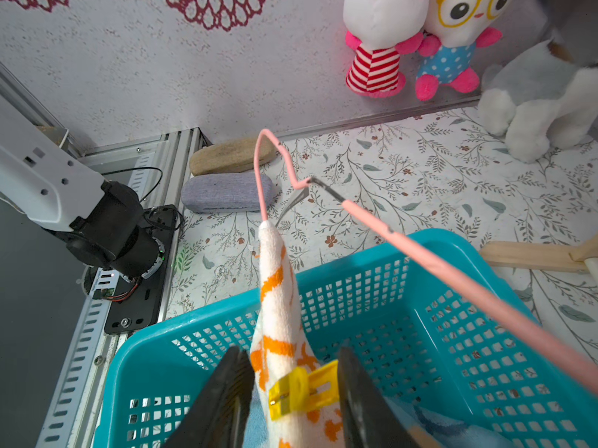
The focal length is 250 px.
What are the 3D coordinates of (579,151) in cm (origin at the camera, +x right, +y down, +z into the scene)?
(45.5, -10.9, 42.2)

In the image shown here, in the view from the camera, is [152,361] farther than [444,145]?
No

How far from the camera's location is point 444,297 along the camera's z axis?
0.277 meters

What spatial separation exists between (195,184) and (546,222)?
533 mm

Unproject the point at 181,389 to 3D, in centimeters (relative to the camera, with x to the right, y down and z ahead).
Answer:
(-12.8, 16.8, 27.0)

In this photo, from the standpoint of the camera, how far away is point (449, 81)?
48.4 centimetres

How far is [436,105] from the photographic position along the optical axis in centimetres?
52.5

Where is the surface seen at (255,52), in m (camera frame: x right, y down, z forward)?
(-0.084, -0.306, 0.470)

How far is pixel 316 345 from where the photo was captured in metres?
0.309

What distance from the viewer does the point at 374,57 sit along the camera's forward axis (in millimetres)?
425

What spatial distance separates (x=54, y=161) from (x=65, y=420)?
29.0 cm

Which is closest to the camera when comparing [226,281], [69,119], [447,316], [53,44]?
[447,316]

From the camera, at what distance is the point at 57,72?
452 millimetres

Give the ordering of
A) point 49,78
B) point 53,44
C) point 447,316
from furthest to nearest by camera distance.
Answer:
1. point 49,78
2. point 53,44
3. point 447,316

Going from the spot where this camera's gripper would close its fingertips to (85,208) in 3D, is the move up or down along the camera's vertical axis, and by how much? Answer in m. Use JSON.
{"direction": "up", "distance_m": 0.063}

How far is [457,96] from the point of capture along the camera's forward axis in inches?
20.06

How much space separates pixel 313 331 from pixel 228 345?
0.326 ft

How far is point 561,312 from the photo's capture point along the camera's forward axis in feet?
1.005

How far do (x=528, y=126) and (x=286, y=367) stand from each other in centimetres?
49.7

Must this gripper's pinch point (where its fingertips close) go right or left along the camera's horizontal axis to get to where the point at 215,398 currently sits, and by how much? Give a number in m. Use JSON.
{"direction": "left", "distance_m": 0.020}

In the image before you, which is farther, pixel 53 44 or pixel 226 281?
pixel 53 44

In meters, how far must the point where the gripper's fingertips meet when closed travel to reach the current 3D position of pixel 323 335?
0.230

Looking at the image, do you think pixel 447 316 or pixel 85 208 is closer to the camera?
pixel 85 208

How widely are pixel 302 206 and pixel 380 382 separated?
0.253 metres

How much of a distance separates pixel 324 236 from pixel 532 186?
0.325 metres

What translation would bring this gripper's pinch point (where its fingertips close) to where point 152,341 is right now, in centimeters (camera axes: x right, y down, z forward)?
(-13.5, 5.4, 13.6)

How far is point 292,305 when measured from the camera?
0.151 metres
